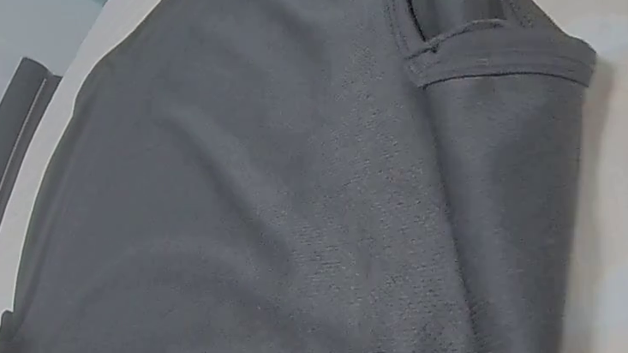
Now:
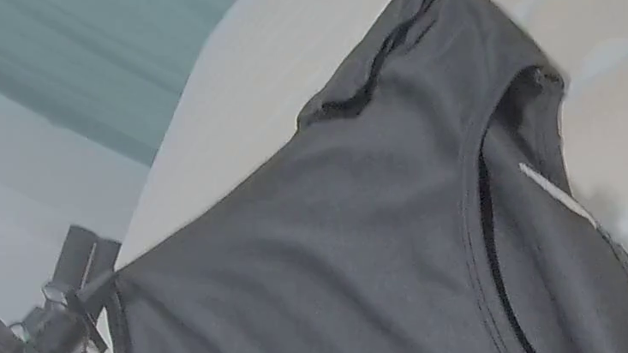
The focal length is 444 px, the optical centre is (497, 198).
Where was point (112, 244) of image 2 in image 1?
[56, 78]
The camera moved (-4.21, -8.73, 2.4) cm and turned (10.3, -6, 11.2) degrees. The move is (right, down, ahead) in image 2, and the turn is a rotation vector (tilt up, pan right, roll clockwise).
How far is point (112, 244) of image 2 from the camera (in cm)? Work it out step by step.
In image 1: (56, 78)
Lens distortion: too large to triangulate
Estimated depth ≈ 189.2 cm
